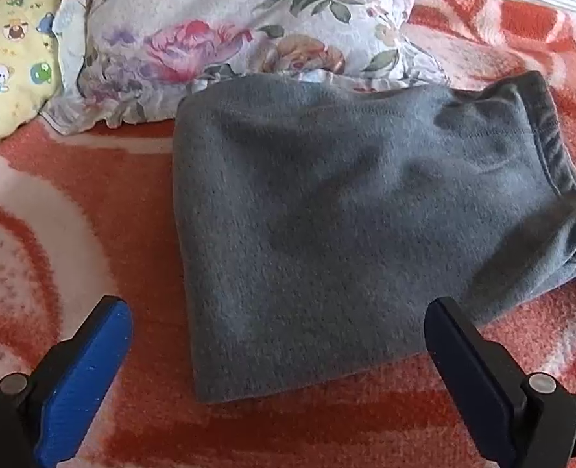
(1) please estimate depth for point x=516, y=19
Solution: 49.0 centimetres
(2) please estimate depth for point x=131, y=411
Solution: 21.5 centimetres
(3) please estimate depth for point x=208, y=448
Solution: 20.4 centimetres
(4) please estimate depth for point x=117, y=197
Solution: 32.4 centimetres
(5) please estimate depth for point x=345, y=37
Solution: 38.0 centimetres
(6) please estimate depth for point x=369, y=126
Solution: 26.1 centimetres
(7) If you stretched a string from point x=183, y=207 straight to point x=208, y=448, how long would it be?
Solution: 14.7 centimetres
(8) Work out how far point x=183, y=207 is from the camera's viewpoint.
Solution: 24.2 centimetres
